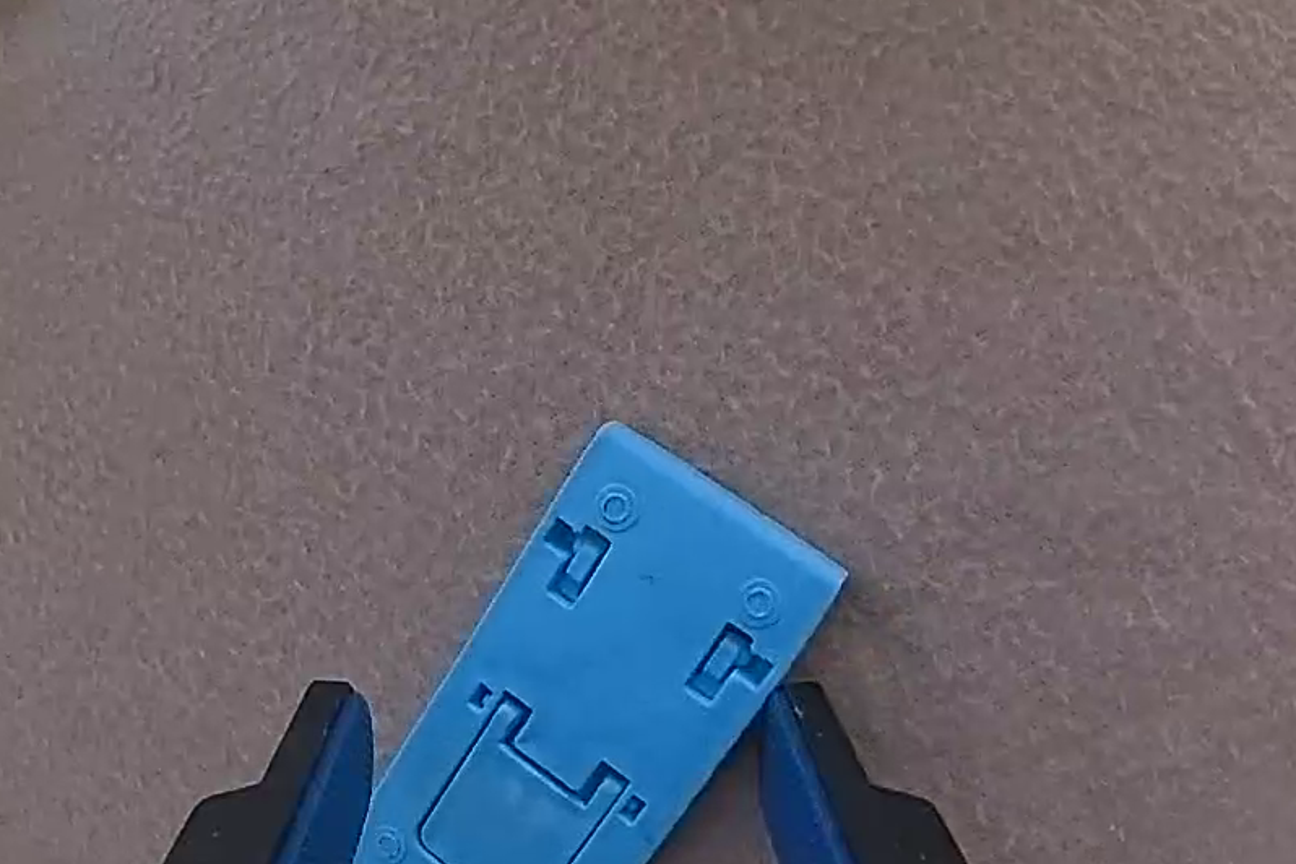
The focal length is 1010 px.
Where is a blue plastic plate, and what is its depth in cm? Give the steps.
Pixel: (598, 725)
Endpoints: (463, 647), (696, 798)
Size in the image = sqrt((696 - 463)^2 + (798 - 647)^2) = 278 px
Real size: about 3.6 cm
Depth = focal length * real size / size in the image = 1010 * 3.6 / 278 = 13.1 cm
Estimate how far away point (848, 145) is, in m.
0.129
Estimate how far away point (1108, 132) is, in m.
0.118
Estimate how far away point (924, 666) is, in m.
0.120
